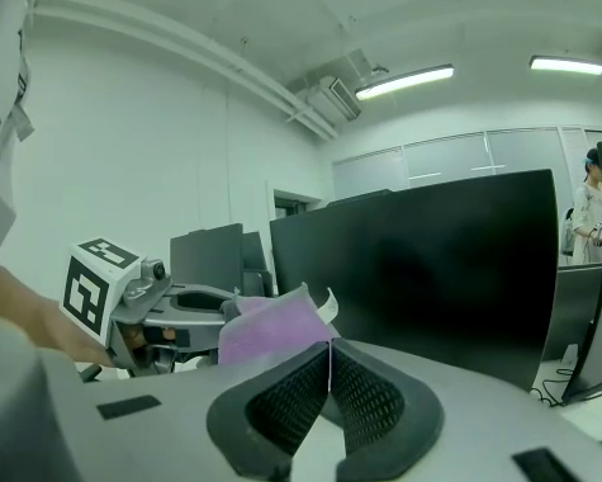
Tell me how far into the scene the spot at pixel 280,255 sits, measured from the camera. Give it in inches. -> 18.9 in
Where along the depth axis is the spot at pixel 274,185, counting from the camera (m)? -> 2.369 m
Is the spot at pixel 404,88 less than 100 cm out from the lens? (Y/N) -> N
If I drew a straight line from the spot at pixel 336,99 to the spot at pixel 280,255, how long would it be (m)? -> 2.805 m
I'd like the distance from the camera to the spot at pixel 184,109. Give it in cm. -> 147.4 cm
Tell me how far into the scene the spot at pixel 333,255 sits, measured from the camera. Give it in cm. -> 34.3 cm
